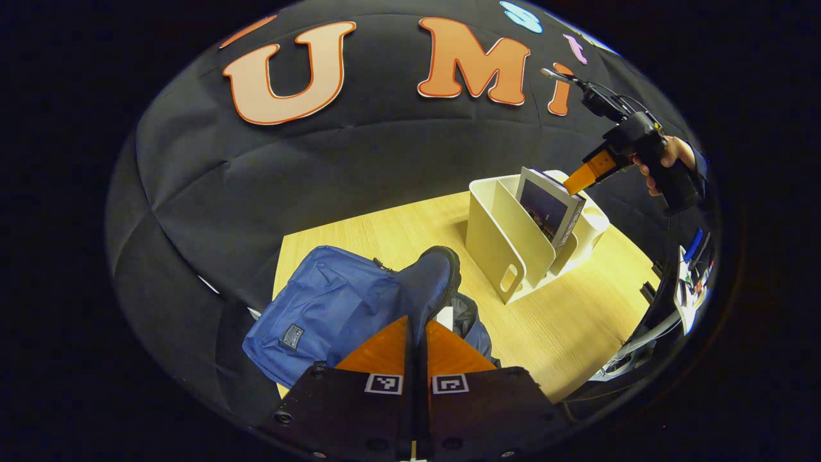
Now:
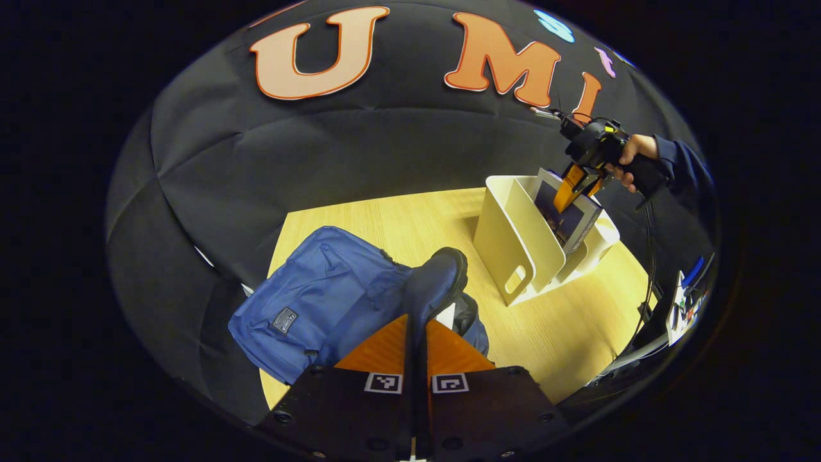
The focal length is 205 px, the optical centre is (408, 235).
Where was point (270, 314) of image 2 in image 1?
[279, 332]
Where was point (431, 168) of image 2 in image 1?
[416, 178]
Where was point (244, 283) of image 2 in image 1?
[251, 307]
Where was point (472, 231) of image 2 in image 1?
[463, 236]
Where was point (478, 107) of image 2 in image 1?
[454, 113]
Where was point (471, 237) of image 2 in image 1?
[462, 241]
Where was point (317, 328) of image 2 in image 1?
[322, 340]
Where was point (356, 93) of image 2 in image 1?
[334, 112]
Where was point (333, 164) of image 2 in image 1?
[321, 184]
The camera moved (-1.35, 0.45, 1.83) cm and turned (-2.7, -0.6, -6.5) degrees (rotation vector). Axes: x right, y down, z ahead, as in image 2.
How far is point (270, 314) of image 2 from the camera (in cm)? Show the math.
In image 1: (279, 332)
Lens distortion: too large to triangulate
Depth ~ 24.5 cm
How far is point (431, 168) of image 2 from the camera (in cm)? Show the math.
In image 1: (416, 178)
Lens distortion: too large to triangulate
Depth ~ 57.7 cm
